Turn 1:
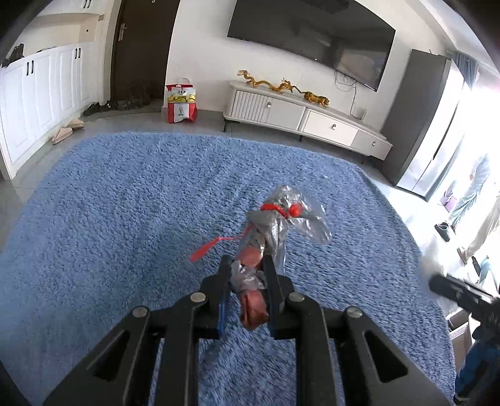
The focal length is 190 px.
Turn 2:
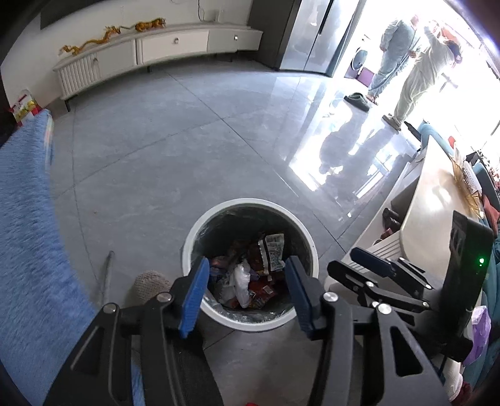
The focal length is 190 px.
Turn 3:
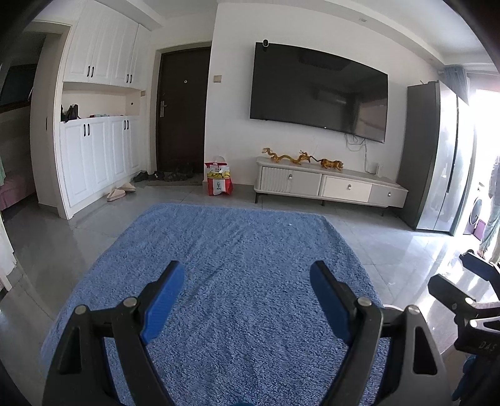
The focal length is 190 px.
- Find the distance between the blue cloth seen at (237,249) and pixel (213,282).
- 0.112 m
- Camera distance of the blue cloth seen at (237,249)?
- 0.425 m
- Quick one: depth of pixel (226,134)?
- 1.923 m
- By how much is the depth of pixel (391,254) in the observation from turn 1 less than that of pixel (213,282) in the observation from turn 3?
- 0.123 m
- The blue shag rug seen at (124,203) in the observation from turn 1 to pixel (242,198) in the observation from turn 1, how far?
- 0.129 m
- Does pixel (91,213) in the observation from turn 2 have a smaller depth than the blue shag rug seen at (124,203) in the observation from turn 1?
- No
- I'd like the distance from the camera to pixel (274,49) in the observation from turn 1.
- 1.193 m
